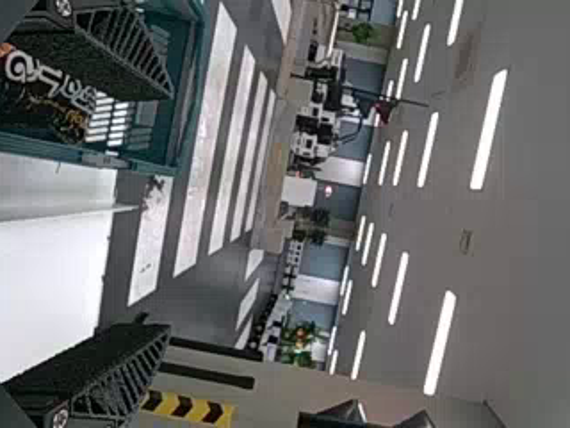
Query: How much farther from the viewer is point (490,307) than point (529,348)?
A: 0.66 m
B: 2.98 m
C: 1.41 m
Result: A
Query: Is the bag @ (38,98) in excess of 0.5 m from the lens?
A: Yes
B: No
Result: B
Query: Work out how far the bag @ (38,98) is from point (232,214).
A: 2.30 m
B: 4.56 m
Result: B
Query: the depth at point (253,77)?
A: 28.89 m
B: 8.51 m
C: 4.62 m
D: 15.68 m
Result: C
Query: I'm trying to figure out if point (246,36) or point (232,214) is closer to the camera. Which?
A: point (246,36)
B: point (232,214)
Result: A
